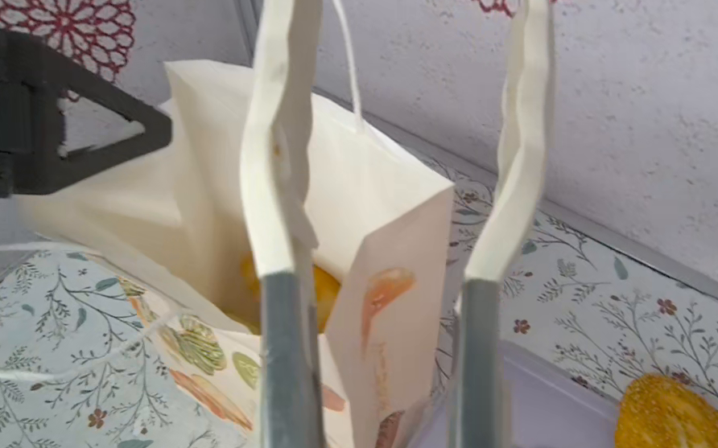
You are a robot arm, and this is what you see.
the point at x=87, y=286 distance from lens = 61.6 cm
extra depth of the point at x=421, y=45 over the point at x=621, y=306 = 14.1 cm
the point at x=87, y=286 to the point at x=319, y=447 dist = 61.6 cm
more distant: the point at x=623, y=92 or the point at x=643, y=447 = The point at x=623, y=92
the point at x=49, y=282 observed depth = 62.7 cm
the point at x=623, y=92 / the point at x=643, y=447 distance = 31.6 cm
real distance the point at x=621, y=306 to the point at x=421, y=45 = 36.3 cm
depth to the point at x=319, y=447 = 7.7 cm
